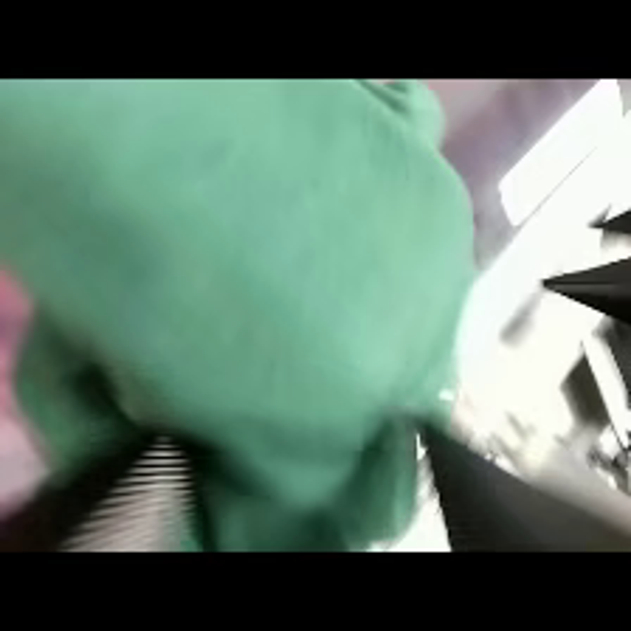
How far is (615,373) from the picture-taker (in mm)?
572

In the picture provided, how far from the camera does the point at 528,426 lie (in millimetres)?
477

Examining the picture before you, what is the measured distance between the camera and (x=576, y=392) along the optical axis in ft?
1.83

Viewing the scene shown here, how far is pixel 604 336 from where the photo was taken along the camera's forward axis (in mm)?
551

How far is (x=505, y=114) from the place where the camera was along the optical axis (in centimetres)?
47.8

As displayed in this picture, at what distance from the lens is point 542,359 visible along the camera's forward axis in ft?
1.75

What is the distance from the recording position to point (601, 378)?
0.56 m
